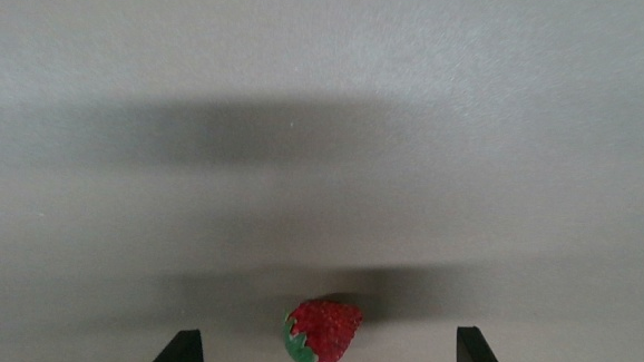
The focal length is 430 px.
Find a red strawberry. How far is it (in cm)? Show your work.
Location: (320, 329)
Edges: (289, 315), (347, 346)
Size in pixels = sqrt((347 - 289)^2 + (346 - 315)^2) = 66 px
Real size: about 3.1 cm
Depth = focal length * real size / size in pixels = 430 * 3.1 / 66 = 20.2 cm
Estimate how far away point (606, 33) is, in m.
0.196
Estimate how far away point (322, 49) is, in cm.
19.4
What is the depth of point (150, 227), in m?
0.208
